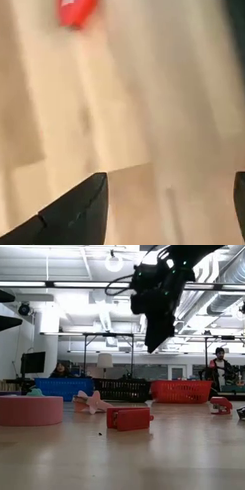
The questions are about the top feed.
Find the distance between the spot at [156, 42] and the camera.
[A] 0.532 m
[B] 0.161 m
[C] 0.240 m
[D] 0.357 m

[C] 0.240 m

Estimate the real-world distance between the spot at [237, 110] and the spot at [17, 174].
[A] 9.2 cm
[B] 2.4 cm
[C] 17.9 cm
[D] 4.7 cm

[C] 17.9 cm

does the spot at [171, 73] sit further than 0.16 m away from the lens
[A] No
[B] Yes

[B] Yes

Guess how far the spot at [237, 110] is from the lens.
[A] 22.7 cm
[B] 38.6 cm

[A] 22.7 cm

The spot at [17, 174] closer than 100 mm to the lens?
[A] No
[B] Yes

[A] No

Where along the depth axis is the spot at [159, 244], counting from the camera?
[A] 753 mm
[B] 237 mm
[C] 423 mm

[B] 237 mm

